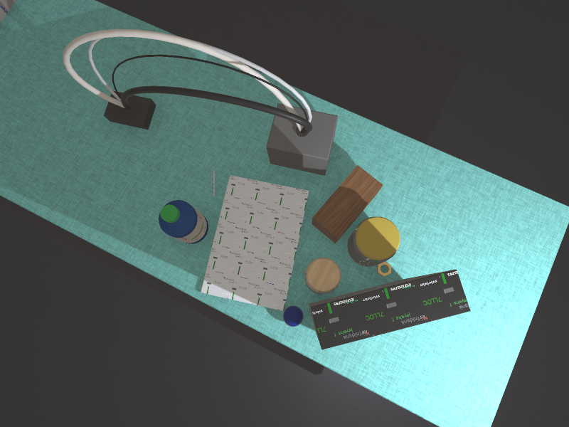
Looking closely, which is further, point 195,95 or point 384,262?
point 384,262

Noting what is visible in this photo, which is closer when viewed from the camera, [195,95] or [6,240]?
[195,95]

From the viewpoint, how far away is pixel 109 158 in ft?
2.971

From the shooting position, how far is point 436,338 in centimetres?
80.1

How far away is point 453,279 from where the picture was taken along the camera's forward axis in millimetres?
534

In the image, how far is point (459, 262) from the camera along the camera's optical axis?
827 millimetres

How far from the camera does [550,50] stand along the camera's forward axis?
1.917 meters

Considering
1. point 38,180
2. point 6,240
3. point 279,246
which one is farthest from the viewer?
point 6,240

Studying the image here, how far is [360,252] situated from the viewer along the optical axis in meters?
0.731

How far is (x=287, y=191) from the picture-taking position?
0.862m

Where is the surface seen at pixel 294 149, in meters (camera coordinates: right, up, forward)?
(0.018, 0.121, 0.780)

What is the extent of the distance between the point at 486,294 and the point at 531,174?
4.093 ft

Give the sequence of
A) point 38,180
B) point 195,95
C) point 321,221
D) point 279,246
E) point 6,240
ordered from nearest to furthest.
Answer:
point 195,95 < point 321,221 < point 279,246 < point 38,180 < point 6,240

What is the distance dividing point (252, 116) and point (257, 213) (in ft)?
0.725

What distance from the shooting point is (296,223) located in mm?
848

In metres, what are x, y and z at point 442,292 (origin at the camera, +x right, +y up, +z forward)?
(0.202, -0.101, 0.531)

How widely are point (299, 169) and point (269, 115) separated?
14.2 centimetres

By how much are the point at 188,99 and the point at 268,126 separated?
19.0cm

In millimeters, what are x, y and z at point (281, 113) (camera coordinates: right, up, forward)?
(-5, 163, 678)

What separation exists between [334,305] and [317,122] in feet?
1.267

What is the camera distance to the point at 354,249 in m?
0.747

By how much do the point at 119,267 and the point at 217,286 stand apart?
1.143 m
